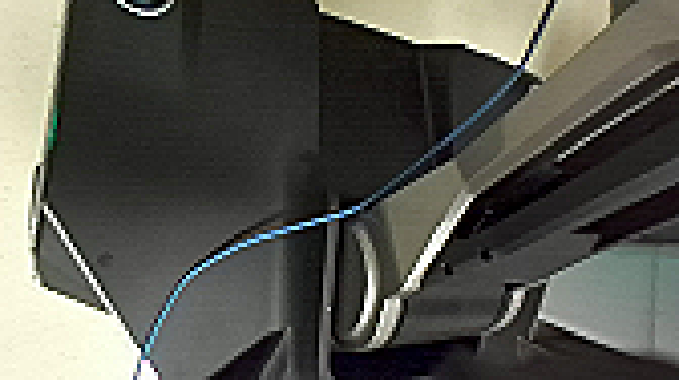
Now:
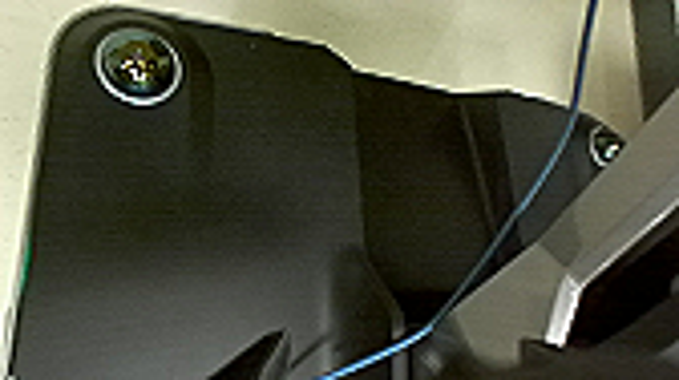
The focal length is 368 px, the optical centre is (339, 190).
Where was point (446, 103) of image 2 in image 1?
[408, 53]
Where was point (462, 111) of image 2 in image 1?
[421, 60]
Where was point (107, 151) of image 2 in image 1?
[115, 48]
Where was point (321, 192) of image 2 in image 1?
[285, 103]
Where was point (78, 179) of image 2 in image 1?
[93, 67]
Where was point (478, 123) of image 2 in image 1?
[433, 71]
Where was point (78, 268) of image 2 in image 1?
[92, 134]
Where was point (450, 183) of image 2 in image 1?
[401, 118]
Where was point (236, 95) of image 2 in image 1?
[220, 16]
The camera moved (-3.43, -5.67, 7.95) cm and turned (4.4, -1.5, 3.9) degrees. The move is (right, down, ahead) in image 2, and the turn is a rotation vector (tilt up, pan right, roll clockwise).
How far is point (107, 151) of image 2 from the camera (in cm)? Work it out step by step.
Same point in image 1: (115, 48)
Lens distortion: small
With the camera's turn undone = (115, 48) rotated by (-4.4, 1.5, -3.9) degrees = (125, 96)
Parallax in y = 96 - 151 = -55 px
Pixels from centre = 96 - 190 = -94 px
Depth = (focal length * move down - pixels from centre * move ahead) / parallax = (368 * (-5.67) - (-94) * 7.95) / (-55) = (-2086.56 - (-747.3)) / (-55) = -1339.26 / (-55) = 24.4 cm
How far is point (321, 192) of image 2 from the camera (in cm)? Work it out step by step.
Same point in image 1: (285, 103)
Lens distortion: small
With the camera's turn undone = (285, 103) rotated by (-4.4, 1.5, -3.9) degrees = (291, 136)
Parallax in y = 136 - 192 = -56 px
Pixels from centre = 136 - 190 = -54 px
Depth = (focal length * move down - pixels from centre * move ahead) / parallax = (368 * (-5.67) - (-54) * 7.95) / (-56) = (-2086.56 - (-429.3)) / (-56) = -1657.26 / (-56) = 29.6 cm
